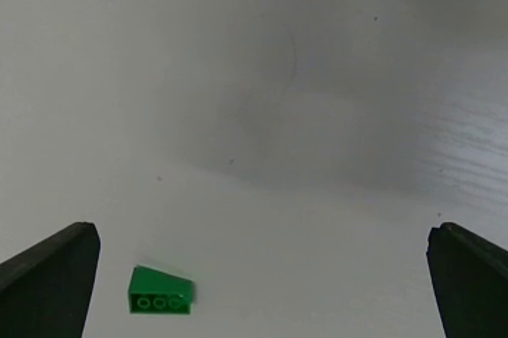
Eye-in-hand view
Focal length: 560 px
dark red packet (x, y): Not found.
pixel of the dark green lego: (159, 290)
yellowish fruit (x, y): No yellowish fruit visible.
